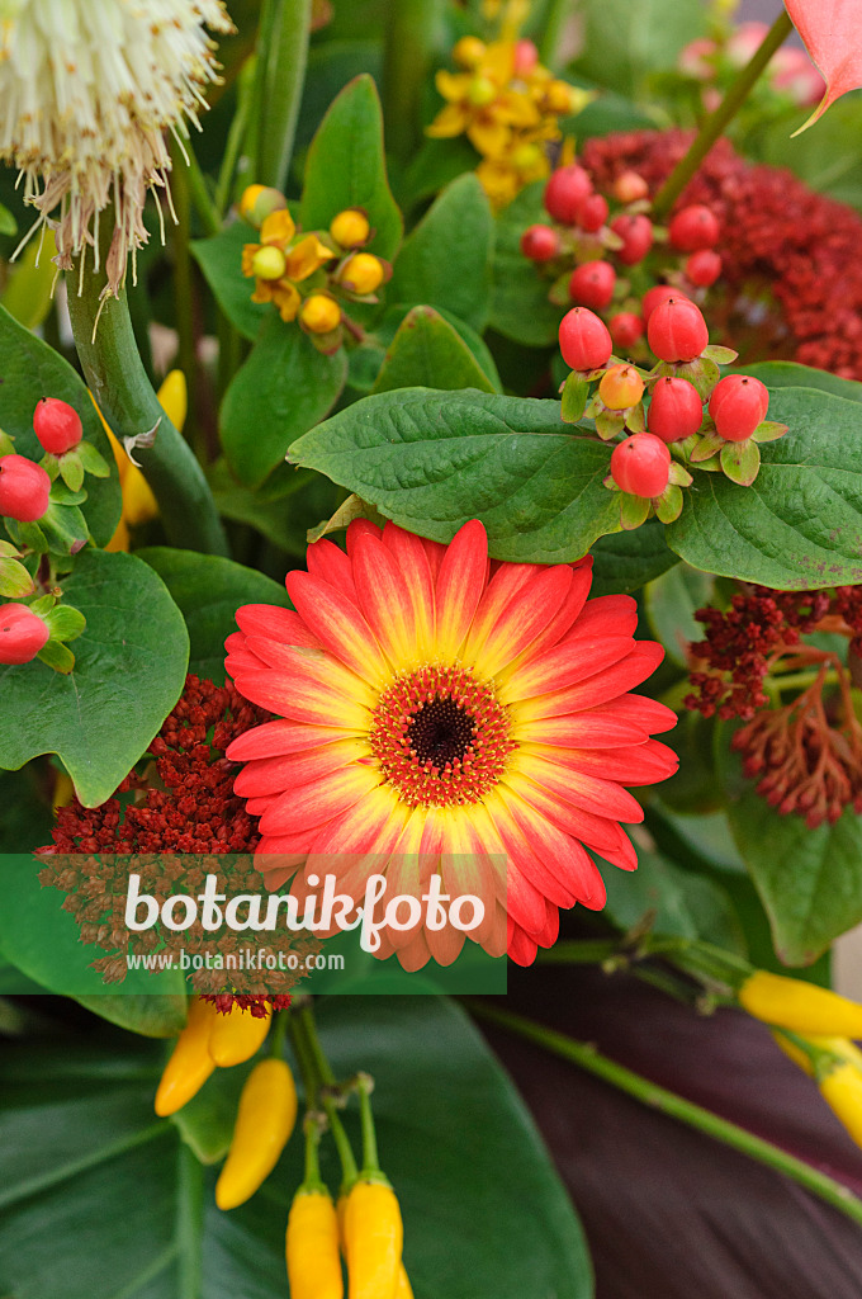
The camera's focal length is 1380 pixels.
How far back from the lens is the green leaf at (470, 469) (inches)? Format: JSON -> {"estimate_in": 9.5}
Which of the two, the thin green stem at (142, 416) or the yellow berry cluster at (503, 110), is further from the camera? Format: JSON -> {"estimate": "yellow berry cluster"}
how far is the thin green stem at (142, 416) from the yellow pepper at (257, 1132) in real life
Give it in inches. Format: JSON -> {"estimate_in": 5.8}
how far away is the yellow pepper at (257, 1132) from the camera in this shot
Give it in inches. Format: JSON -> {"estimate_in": 11.2}
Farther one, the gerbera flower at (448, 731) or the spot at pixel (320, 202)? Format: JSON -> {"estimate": "spot at pixel (320, 202)"}
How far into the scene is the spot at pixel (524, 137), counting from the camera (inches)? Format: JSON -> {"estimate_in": 13.9}
